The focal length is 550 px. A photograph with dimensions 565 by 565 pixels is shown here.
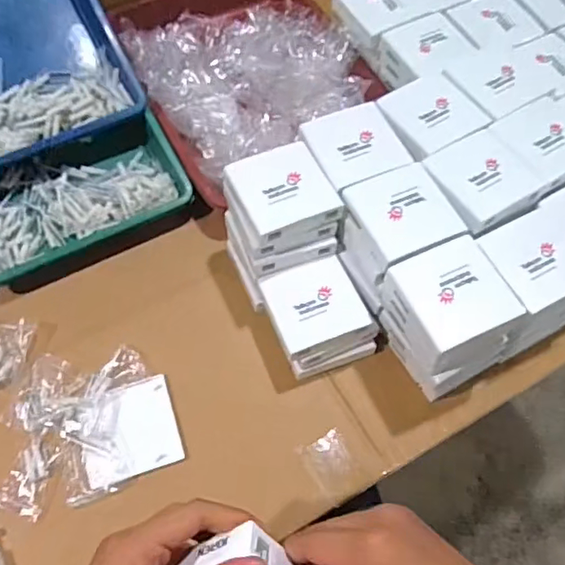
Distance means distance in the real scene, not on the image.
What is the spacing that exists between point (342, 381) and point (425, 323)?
0.436 feet

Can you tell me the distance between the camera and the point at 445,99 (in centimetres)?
57.1

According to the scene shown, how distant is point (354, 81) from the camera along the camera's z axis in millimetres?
684

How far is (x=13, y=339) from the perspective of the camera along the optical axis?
0.545 m

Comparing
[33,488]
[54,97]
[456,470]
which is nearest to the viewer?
[33,488]

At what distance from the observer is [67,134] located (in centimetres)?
61.9

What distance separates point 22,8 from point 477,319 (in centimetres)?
59.6

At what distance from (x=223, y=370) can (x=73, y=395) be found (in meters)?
0.145

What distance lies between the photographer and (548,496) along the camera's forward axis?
48.34 inches

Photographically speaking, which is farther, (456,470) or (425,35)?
(456,470)

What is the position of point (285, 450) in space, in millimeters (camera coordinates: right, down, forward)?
(3, 159, 522)

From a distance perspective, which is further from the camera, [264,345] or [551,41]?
[551,41]

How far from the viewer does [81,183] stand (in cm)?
62.2

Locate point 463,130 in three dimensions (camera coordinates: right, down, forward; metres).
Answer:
(0.180, -0.150, 0.553)

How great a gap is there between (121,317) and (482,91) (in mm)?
442

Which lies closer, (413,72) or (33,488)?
(33,488)

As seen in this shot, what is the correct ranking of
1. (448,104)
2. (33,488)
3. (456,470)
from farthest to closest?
(456,470) → (448,104) → (33,488)

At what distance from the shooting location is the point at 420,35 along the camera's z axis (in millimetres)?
645

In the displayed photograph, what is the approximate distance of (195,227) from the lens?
24.63 inches

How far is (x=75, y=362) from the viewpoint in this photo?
0.544 metres

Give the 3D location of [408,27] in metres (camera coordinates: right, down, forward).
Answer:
(0.148, -0.299, 0.653)

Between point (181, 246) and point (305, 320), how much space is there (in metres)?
0.186

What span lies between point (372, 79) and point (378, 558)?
55.8 centimetres
